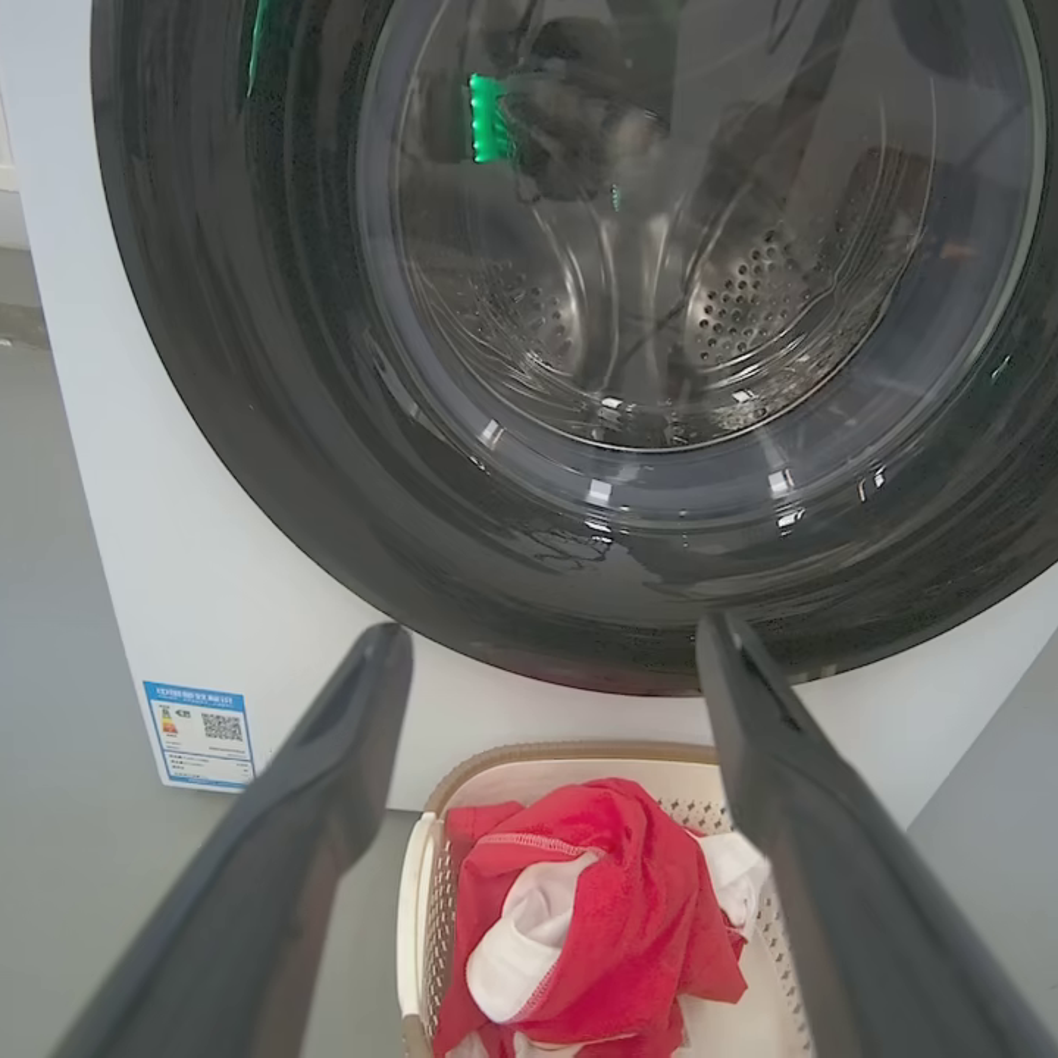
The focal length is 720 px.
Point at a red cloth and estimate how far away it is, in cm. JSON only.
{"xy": [653, 952], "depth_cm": 37.0}
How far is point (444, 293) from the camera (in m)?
0.35
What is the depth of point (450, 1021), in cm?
37.3
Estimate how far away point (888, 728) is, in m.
0.49
